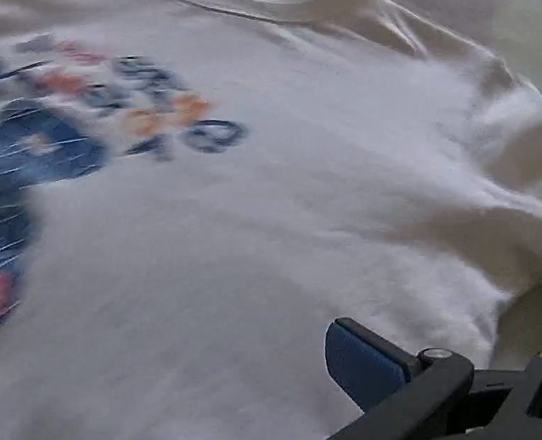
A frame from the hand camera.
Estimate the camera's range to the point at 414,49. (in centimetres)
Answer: 30.2 cm.
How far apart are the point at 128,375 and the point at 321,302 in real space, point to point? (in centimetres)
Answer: 7.5 cm.
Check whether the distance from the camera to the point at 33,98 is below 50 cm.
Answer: Yes.
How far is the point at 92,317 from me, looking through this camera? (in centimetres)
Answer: 17.9 cm.
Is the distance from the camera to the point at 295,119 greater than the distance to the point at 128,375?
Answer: Yes.
